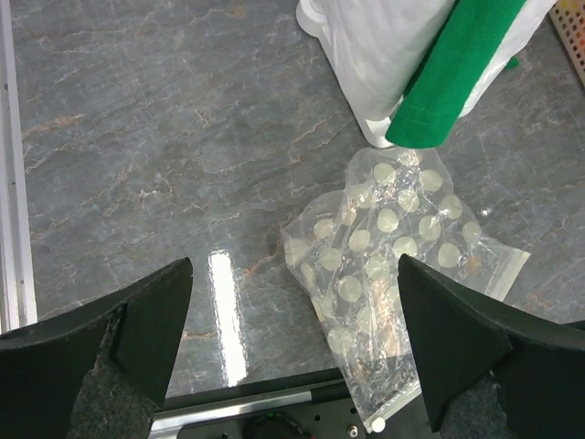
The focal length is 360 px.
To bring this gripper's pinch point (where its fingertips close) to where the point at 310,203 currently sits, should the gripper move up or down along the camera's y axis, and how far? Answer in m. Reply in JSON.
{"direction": "up", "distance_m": 0.039}

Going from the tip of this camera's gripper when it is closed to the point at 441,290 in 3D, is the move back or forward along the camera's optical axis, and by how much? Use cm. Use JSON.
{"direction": "back", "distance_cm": 4.0}

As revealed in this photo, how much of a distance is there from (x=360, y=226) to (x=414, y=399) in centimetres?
20.7

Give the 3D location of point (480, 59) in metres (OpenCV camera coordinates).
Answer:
(0.074, -0.065, 0.143)

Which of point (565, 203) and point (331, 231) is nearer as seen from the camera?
point (331, 231)

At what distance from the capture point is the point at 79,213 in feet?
1.302

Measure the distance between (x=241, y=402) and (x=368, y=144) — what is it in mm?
332

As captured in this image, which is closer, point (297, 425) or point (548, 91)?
point (297, 425)

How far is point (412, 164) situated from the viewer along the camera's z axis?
1.418 feet

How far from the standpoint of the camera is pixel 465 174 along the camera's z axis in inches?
17.40

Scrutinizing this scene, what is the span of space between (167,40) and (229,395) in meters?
0.418

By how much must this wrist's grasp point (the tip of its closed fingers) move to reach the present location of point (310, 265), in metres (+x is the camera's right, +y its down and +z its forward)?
(0.016, 0.033, 0.263)

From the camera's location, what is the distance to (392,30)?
15.5cm

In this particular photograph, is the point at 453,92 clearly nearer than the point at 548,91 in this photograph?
Yes

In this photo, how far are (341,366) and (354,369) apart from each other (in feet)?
0.048

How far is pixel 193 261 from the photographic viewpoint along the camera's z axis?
40.3 cm

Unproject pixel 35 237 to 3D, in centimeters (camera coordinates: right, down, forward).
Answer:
(-28.9, 1.8, 39.0)

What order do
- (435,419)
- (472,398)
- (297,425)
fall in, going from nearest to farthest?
(472,398) → (435,419) → (297,425)

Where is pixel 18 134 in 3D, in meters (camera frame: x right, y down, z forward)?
(-0.315, -0.097, 0.400)

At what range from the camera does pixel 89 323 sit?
0.081 metres

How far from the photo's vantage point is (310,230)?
412mm

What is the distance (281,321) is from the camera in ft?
1.328

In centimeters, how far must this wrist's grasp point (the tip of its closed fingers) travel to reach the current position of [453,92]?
10.2

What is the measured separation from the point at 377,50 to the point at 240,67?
0.301m

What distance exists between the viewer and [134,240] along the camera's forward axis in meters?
0.400

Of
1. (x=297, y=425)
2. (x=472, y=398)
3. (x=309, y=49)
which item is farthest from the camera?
(x=309, y=49)

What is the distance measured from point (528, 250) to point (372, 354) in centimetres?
23.4
